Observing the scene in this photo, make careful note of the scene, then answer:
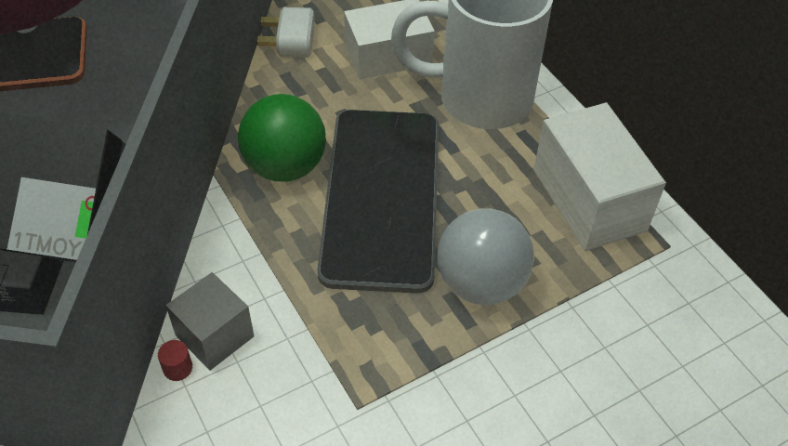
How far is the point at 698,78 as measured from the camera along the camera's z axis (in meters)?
1.023

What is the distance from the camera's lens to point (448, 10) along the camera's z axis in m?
0.605

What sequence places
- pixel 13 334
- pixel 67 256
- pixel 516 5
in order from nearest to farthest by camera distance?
pixel 13 334 < pixel 67 256 < pixel 516 5

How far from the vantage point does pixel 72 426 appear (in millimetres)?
465

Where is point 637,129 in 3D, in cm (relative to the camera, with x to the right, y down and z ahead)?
(30.5, -11.7, 115.9)

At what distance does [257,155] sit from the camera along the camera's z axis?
22.84 inches

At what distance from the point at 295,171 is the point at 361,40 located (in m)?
0.124

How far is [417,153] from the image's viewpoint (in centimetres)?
62.3

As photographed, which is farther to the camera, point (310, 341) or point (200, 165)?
point (200, 165)

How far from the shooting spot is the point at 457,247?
52.5 centimetres

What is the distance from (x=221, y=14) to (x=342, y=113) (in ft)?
0.351

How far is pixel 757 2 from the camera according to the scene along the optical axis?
904mm

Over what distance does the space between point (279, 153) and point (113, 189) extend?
141mm

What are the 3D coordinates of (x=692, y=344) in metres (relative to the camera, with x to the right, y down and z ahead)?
(0.176, 0.072, 0.547)

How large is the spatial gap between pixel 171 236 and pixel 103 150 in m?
0.067

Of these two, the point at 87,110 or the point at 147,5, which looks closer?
the point at 87,110

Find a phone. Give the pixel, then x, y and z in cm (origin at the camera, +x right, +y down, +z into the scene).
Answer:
(381, 203), at (-0.8, -1.3, 59.6)

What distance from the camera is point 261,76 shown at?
2.225 feet

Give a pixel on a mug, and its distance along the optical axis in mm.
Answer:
[482, 57], 599 mm
